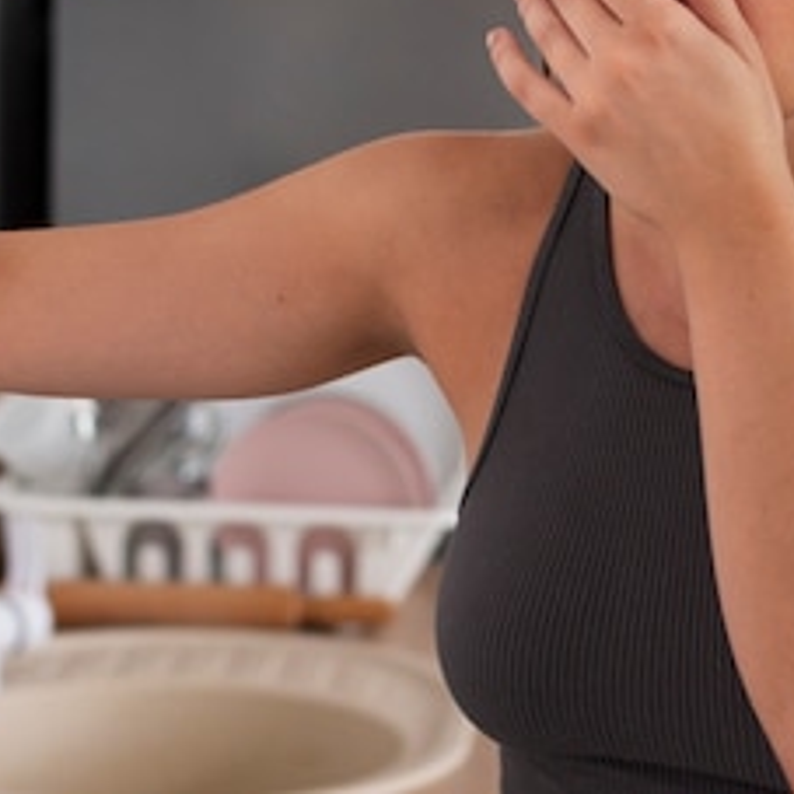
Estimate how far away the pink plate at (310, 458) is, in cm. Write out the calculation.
Endpoints: (210, 476), (436, 487)
Physical span ≈ 21.2 cm
Span in the image = √((436 − 210)² + (487 − 476)²) = 226 px
Focal length ≈ 2770 px
Distance from the camera = focal length × physical span / span in the image = 2770 × 21.2 / 226 = 259.8 cm
